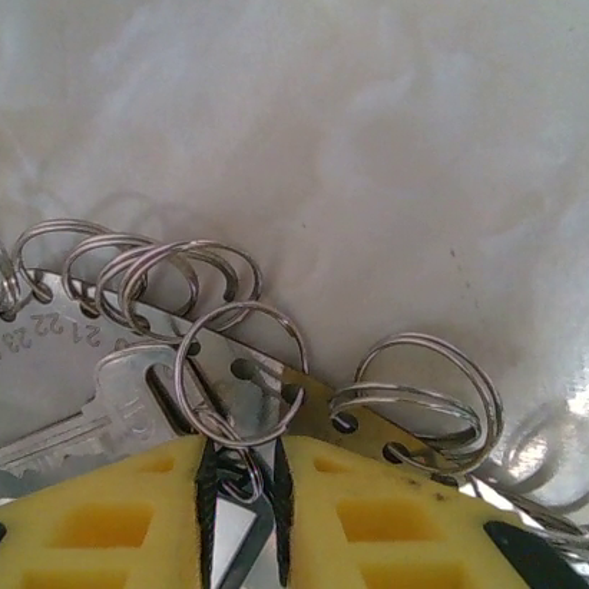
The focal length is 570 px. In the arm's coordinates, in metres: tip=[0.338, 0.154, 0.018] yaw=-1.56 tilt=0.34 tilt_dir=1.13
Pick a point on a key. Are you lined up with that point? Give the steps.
Key: at (132, 416)
Going straight down, the gripper lands at: (254, 446)
Offset right in the picture ≈ -0.024 m
Offset up in the picture ≈ 0.001 m
Picture right, in the arm's axes = (cos(yaw), sin(yaw)) = (cos(-1.56), sin(-1.56)) = (0.011, -1.000)
Picture up, in the arm's axes = (-sin(yaw), cos(yaw)) = (1.000, 0.011)
Move = offset right × picture right + offset up × picture up = -0.024 × (0.011, -1.000) + 0.001 × (1.000, 0.011) = (0.001, 0.024) m
New position = tip + move = (0.338, 0.154) + (0.001, 0.024) = (0.339, 0.178) m
Distance to move = √(0.001² + 0.024²) = 0.024 m
Lined up (within 0.02 m)? 0.024 ≥ 0.02, so no
